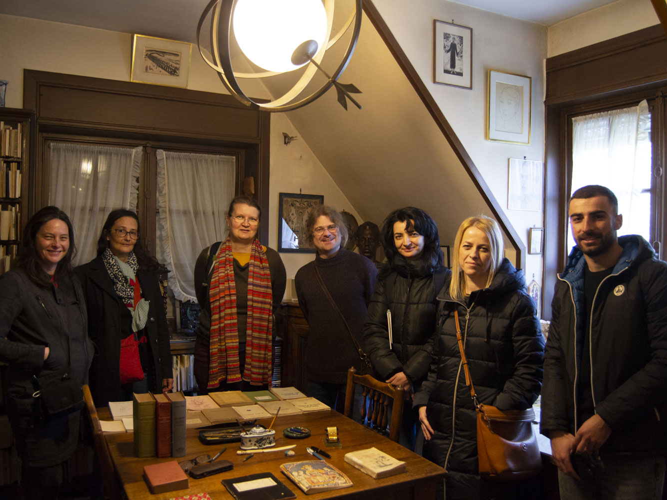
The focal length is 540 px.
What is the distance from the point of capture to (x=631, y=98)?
10.5 feet

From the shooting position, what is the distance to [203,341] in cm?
288

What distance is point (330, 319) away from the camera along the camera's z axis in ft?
8.92

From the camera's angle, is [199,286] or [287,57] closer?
[287,57]

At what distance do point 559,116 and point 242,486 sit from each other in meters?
3.14

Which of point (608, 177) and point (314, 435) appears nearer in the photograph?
point (314, 435)

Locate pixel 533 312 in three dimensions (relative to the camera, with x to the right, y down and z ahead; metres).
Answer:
(0.73, 0.23, 1.99)

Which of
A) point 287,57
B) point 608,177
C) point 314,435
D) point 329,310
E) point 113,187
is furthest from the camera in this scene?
point 113,187

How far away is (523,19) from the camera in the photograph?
3.36m

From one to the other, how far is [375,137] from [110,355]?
2252mm

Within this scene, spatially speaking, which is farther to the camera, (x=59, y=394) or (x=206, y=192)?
(x=206, y=192)

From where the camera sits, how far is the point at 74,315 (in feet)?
8.16

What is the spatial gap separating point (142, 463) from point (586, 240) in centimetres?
157

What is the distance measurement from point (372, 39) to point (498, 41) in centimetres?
81

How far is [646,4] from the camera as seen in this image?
296cm

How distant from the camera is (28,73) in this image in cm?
351

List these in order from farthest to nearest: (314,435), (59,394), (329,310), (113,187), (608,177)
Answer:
(113,187)
(608,177)
(329,310)
(59,394)
(314,435)

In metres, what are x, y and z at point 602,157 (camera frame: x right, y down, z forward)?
(1.68, -0.58, 3.40)

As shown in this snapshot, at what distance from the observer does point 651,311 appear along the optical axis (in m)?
1.66

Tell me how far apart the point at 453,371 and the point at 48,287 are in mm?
1826

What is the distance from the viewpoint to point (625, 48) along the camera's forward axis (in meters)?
3.07

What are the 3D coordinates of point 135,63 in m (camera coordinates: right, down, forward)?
(-1.42, -1.34, 3.80)

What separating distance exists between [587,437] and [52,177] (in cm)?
373
